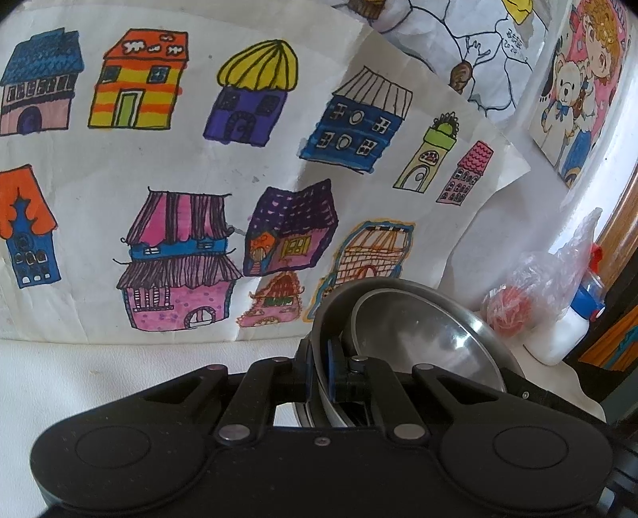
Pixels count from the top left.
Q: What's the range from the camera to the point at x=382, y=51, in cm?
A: roughly 12.3 centimetres
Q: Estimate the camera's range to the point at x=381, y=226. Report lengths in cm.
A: roughly 21.8 centimetres
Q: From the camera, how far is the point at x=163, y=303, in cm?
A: roughly 17.9 centimetres
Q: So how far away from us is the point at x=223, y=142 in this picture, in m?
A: roughly 0.128 metres
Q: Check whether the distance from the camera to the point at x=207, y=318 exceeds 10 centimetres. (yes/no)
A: yes
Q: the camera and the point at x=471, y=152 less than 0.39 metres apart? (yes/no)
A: yes
